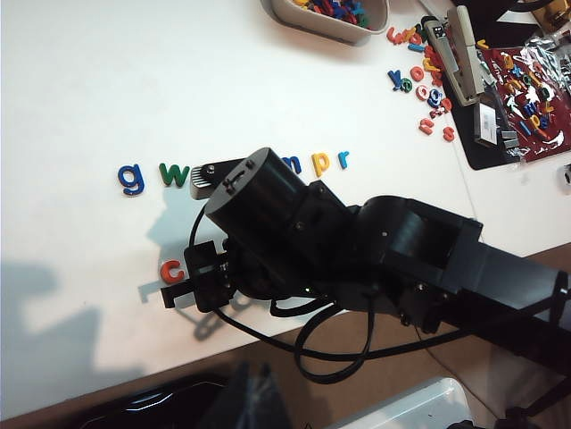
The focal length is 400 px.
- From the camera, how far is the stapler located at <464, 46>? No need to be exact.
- Around 66 cm
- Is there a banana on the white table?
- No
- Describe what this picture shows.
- A black robot arm reaches over a white table with colourful toy letters on it, with a stapler and more letters near the top right.
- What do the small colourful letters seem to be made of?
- Plastic
